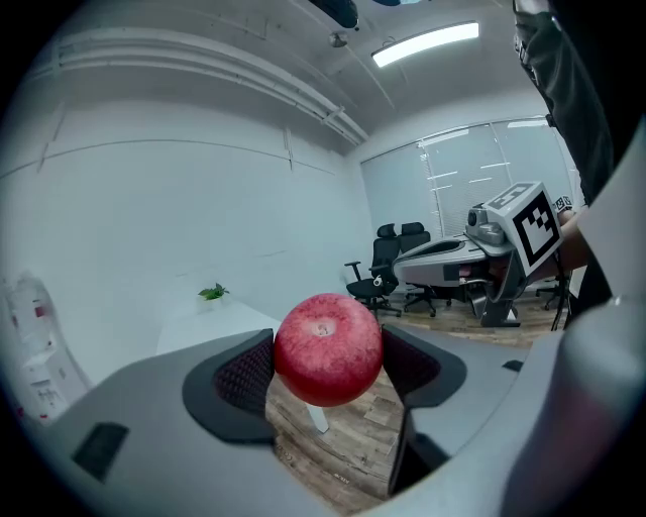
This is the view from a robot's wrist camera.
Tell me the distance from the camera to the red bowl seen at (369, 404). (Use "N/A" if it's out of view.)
N/A

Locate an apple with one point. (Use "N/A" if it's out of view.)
(327, 348)

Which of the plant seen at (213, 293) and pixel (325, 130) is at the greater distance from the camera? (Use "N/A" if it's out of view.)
Pixel (325, 130).

